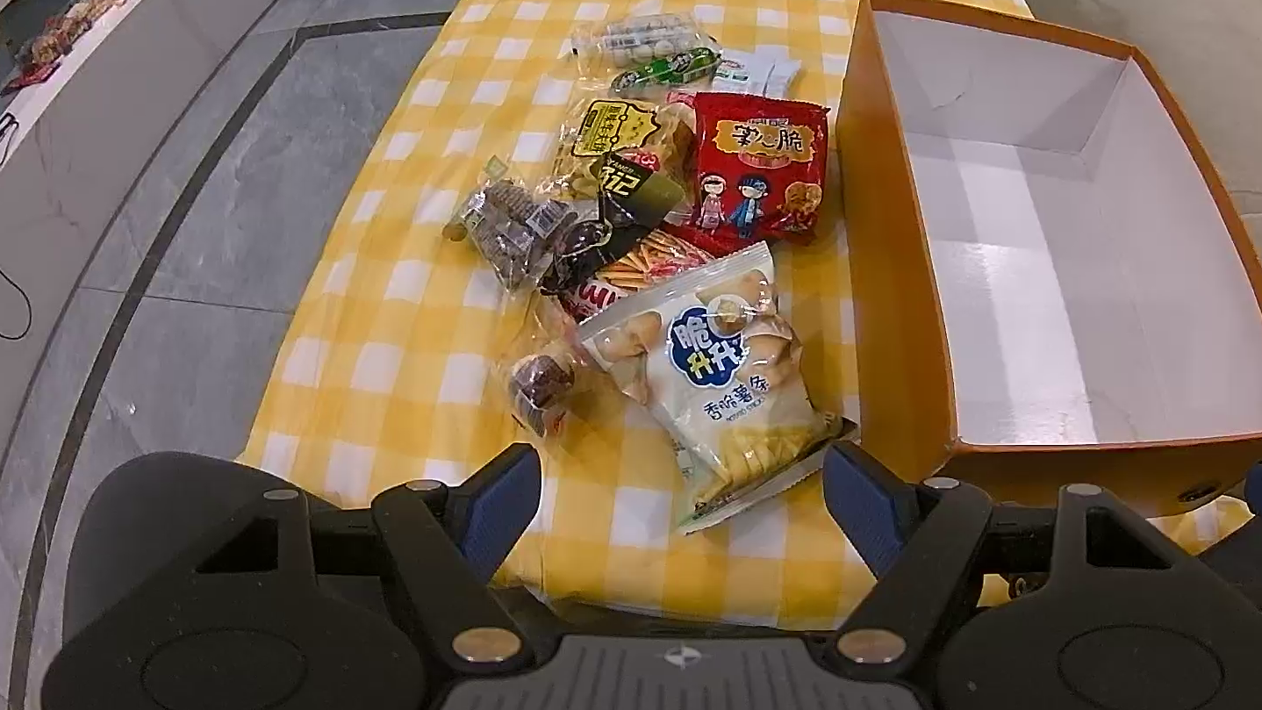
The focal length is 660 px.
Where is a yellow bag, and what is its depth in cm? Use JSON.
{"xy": [622, 135], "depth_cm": 41.5}
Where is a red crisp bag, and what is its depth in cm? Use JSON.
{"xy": [760, 166], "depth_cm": 40.0}
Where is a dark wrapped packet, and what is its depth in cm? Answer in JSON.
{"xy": [512, 223], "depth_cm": 37.4}
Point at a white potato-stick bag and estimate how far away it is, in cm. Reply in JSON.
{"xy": [723, 381], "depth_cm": 30.2}
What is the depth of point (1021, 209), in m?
0.42
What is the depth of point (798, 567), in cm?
29.1
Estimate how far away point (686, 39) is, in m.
0.50
